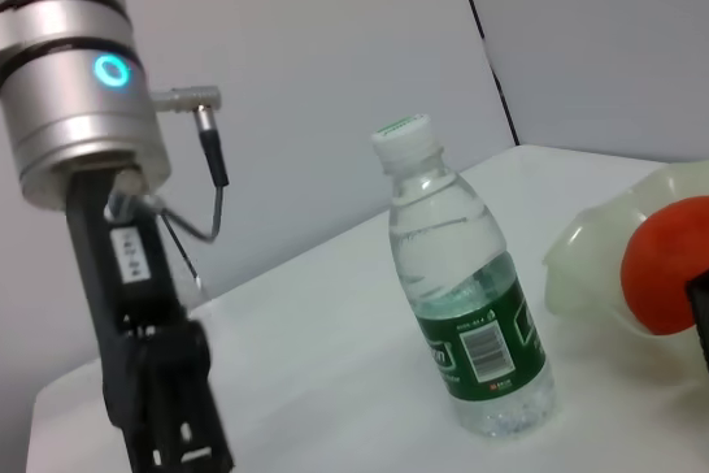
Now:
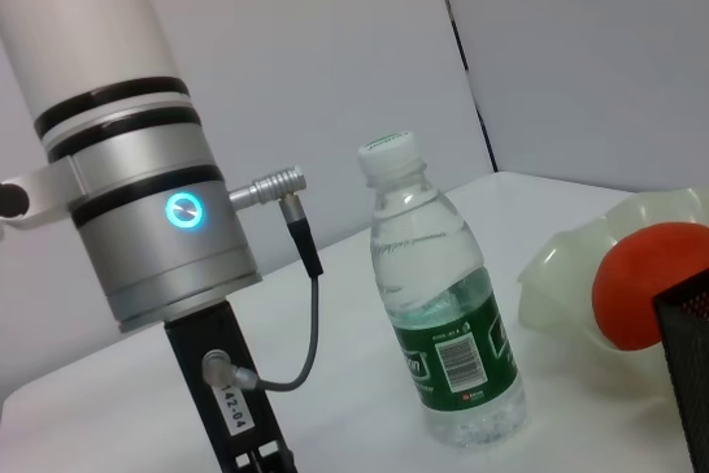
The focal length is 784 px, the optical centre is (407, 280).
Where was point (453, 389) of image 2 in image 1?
[480, 378]
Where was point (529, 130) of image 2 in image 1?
[550, 102]
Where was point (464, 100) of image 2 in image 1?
[482, 74]
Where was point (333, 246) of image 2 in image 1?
[350, 231]
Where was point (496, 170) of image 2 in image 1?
[518, 144]
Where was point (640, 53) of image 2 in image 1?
[664, 18]
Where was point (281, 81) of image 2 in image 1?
[294, 63]
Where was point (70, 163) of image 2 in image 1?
moved
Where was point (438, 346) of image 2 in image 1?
[462, 335]
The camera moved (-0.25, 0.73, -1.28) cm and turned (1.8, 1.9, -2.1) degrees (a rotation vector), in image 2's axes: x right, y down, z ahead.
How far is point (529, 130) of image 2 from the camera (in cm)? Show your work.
Match in image 1: (550, 102)
Lens distortion: small
With the camera's turn undone = (550, 102) rotated by (-1.8, -1.9, 2.1) degrees = (528, 133)
Shift in y = 133 − 130 = 3 px, too small to triangulate
Depth by eye ≈ 86.3 cm
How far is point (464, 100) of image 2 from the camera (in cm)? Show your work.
Match in image 1: (482, 74)
Lens distortion: small
With the camera's turn undone = (482, 74) rotated by (-1.8, -1.9, 2.1) degrees = (462, 103)
Shift in y = 103 − 100 = 3 px, too small to triangulate
Depth by eye ≈ 93.1 cm
